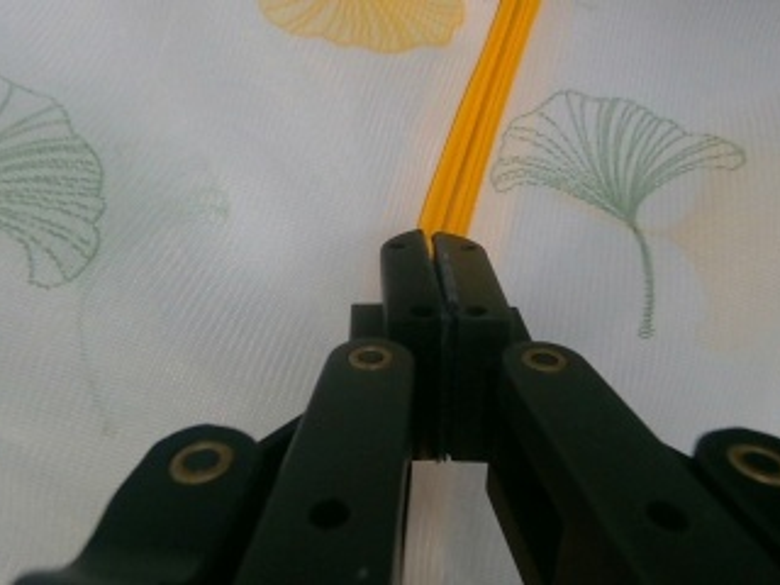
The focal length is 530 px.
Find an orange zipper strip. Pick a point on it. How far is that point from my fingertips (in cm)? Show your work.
Where the fingertips would meet: at (416, 269), depth ~ 10.8 cm
Orange zipper strip: at (478, 135), depth ~ 12.4 cm
Ahead = object depth - fingertip depth = 12.4 - 10.8 = 1.6 cm
Right of the fingertips ~ 1.6 cm
Down from the fingertips ~ -3.2 cm
Total distance = sqrt(ahead**2 + right**2 + down**2) = sqrt(1.6**2 + 1.6**2 + (-3.2)**2) = 3.9 cm
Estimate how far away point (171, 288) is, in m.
0.107
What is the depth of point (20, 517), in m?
0.093
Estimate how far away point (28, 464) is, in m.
0.096
